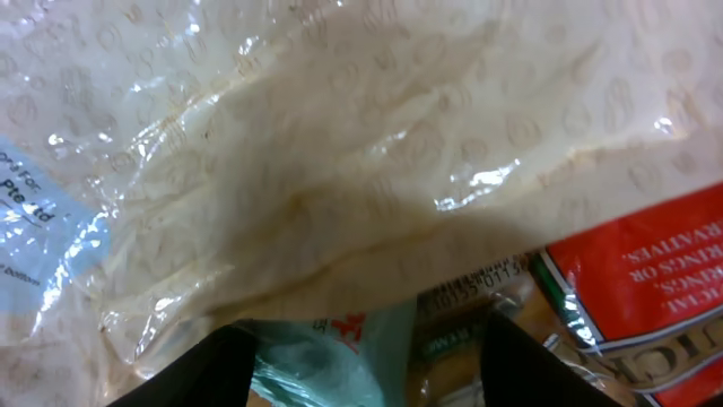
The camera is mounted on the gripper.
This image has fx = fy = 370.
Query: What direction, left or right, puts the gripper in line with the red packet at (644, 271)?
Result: Right
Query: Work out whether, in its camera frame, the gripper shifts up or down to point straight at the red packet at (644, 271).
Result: Up
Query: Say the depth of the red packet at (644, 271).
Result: 7.7 cm
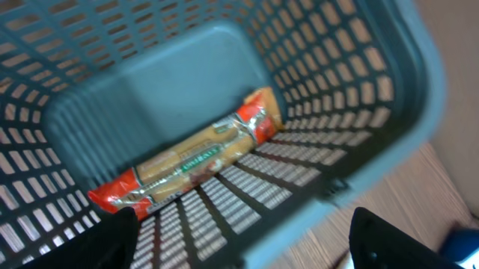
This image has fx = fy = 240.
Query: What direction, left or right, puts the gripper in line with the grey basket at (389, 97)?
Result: Right
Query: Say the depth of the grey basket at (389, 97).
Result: 26.5 cm
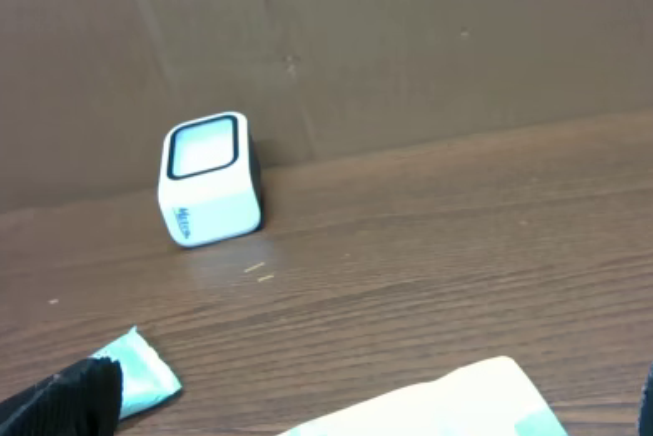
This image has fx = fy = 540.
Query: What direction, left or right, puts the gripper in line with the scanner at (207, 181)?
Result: Left
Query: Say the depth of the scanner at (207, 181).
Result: 51.0 cm
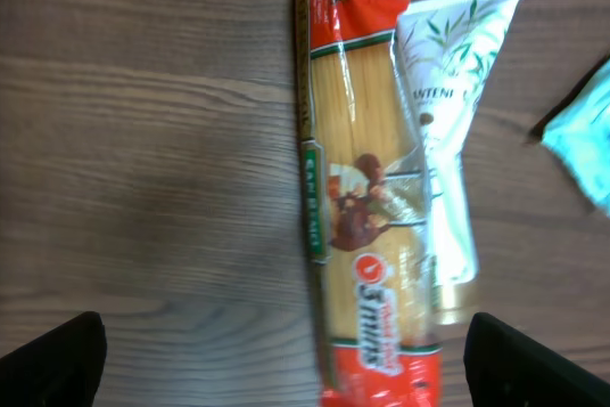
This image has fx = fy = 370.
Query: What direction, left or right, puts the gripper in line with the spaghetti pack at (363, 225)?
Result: Right
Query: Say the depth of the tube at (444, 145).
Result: 22.8 cm
